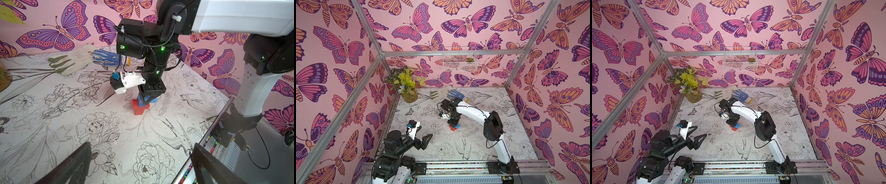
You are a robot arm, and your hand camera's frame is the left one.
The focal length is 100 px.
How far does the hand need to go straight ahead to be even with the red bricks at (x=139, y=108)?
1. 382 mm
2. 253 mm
2. 253 mm
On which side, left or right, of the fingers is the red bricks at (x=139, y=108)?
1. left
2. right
1. left
